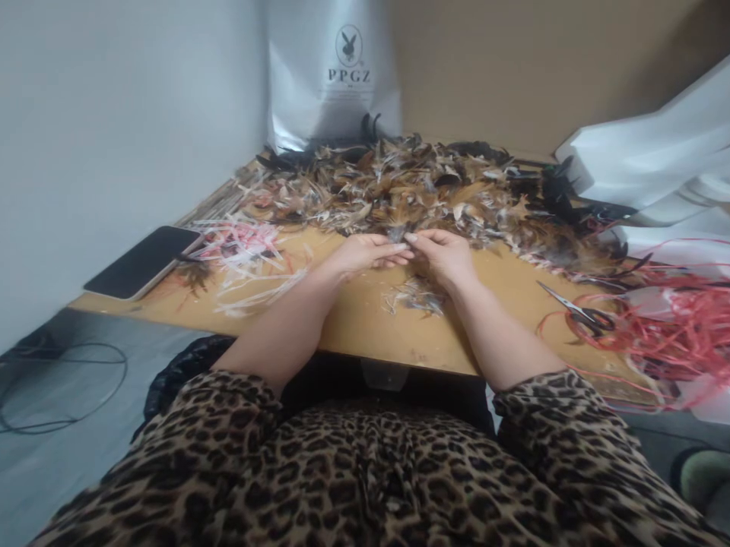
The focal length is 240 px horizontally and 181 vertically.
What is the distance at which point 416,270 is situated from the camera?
40.8 cm

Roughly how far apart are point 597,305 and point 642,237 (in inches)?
7.70

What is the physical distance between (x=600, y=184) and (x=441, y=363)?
2.102 feet

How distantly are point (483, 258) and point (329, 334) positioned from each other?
333 millimetres

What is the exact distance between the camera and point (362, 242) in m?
0.333

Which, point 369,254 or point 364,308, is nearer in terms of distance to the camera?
point 369,254

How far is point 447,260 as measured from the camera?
30.3cm

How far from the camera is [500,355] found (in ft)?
0.894

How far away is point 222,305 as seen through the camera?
1.151 ft

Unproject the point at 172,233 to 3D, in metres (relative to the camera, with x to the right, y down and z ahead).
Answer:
(-0.321, -0.090, 0.411)

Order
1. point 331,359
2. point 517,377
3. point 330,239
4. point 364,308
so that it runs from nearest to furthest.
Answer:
1. point 517,377
2. point 364,308
3. point 330,239
4. point 331,359

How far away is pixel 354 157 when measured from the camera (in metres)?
0.483

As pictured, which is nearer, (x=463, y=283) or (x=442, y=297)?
(x=463, y=283)

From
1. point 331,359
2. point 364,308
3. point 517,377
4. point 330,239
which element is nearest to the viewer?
point 517,377

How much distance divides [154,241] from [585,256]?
72.4cm

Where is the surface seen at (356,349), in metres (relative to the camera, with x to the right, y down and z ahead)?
(-0.011, 0.139, 0.332)

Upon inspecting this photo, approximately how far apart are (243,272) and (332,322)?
17.2cm

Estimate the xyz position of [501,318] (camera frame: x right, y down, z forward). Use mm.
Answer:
(163, 71, 281)

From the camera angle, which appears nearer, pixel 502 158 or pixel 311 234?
pixel 311 234

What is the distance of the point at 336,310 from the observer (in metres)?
0.364

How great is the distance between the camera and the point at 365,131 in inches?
20.34

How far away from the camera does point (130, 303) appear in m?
0.339

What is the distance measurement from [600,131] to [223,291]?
959 mm
